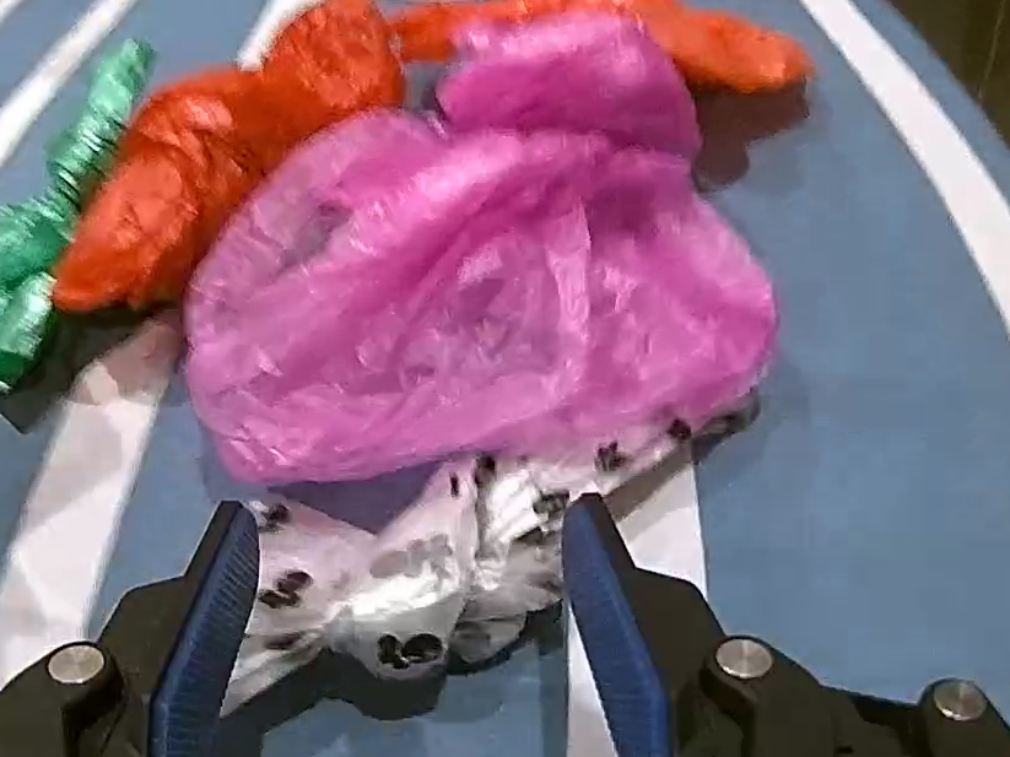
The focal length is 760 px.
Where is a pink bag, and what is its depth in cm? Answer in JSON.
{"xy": [514, 274], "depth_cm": 15.4}
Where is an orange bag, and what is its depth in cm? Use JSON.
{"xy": [215, 135], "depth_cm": 19.5}
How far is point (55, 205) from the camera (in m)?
0.220
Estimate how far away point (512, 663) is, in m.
0.135
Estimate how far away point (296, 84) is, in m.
0.216
